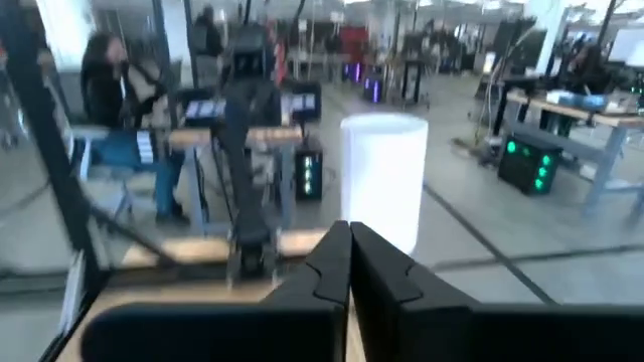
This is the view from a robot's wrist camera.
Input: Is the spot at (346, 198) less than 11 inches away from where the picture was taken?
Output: no
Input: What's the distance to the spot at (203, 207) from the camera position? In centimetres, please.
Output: I'd say 215.9 centimetres.
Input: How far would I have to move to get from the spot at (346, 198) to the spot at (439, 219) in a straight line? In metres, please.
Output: That's roughly 2.327 metres.
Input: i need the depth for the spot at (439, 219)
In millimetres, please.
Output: Maybe 2730 millimetres.
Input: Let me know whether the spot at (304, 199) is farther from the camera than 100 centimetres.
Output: yes
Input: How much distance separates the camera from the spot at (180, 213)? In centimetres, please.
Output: Roughly 241.9 centimetres from the viewpoint.
